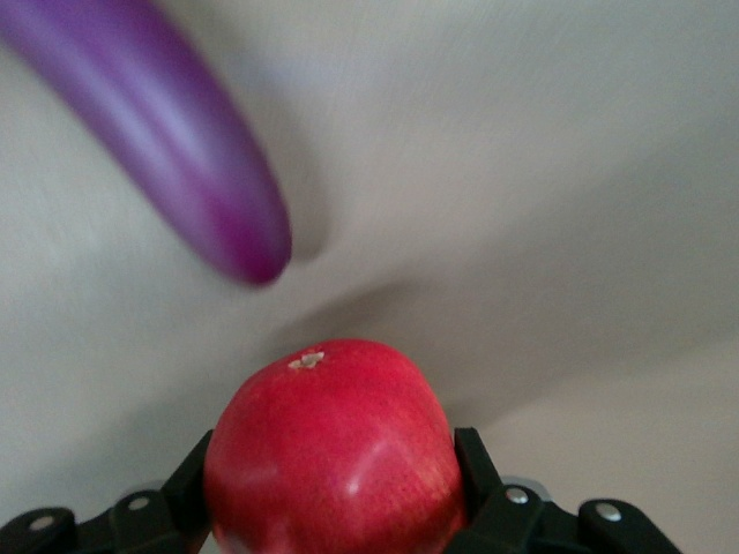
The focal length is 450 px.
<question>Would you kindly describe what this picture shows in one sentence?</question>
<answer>A shiny red round fruit sits between the black fingers of a gripper, with a long purple eggplant lying at the upper left on a pale grey surface.</answer>
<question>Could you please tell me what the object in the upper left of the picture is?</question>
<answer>It is a purple eggplant.</answer>
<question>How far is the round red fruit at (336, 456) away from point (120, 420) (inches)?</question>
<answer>The Euclidean distance from the round red fruit at (336, 456) to point (120, 420) measures 5.3 inches.</answer>
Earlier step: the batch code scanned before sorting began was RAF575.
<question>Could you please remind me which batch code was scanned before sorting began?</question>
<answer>Batch code RAF575</answer>
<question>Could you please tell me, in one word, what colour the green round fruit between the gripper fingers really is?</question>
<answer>Red</answer>
